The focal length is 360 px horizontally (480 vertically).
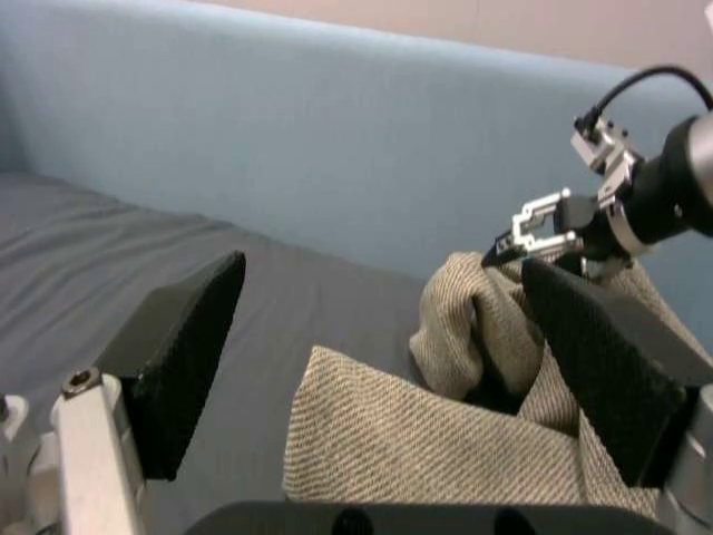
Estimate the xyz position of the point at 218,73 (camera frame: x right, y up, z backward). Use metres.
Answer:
(-0.205, 0.224, -0.545)

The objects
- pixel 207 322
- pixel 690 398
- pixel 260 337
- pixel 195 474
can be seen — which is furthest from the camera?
pixel 260 337

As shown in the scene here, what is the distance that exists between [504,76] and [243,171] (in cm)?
40.2

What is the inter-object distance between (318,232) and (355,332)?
0.569 ft

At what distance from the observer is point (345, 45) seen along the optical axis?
49.5 cm

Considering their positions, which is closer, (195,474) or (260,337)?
(195,474)

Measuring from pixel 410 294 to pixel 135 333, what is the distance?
19.59 inches

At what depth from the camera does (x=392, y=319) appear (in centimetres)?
52.2

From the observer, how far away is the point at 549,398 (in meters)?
0.359

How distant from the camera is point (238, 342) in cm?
44.8

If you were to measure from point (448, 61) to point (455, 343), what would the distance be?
27.8 cm

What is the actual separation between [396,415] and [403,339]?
18.4 cm

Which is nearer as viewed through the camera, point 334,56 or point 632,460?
point 632,460

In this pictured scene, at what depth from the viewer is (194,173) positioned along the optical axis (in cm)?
61.5

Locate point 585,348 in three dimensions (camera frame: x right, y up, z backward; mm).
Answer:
(63, -16, -97)

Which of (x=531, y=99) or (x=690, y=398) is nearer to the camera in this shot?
(x=690, y=398)

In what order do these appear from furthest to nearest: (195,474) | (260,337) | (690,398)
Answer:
(260,337) → (195,474) → (690,398)

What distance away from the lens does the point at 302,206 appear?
1.951ft

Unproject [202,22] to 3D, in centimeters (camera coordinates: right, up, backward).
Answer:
(-22.3, 27.2, -52.6)

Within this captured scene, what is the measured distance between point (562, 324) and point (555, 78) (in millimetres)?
437

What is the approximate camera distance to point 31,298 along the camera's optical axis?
0.458 m

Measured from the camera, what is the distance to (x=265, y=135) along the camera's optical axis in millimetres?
565

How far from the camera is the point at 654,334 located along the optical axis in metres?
0.085
